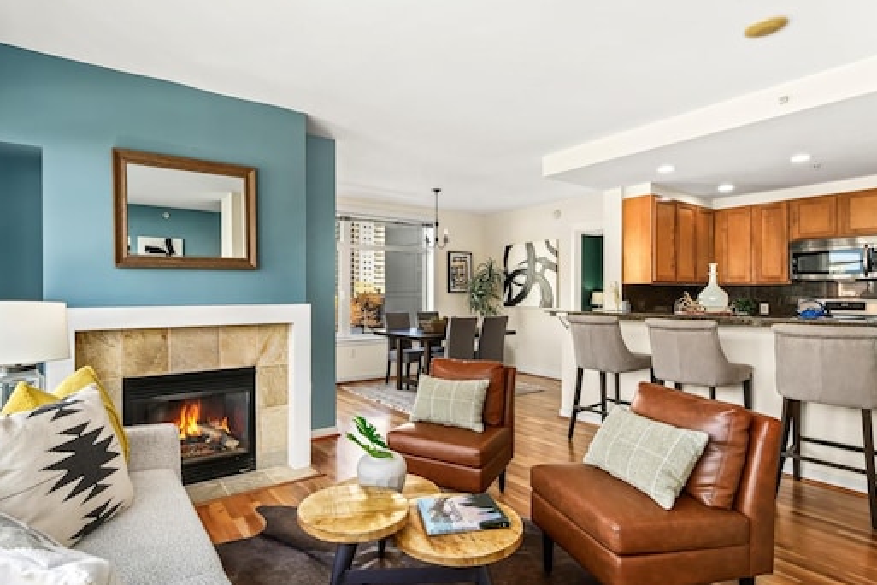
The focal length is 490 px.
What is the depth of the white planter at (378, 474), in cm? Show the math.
Endpoints: (356, 471), (407, 471)
Real span ≈ 20.4 cm
Apparent span = 407 − 356 = 51 px
Depth = focal length × real span / apparent span = 490 × 20.4 / 51 = 196.0 cm
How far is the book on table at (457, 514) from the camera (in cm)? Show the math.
Endpoints: (419, 517), (501, 508)
Real span ≈ 29.9 cm
Apparent span = √((501 − 419)² + (517 − 508)²) = 82 px
Depth = focal length × real span / apparent span = 490 × 29.9 / 82 = 178.7 cm
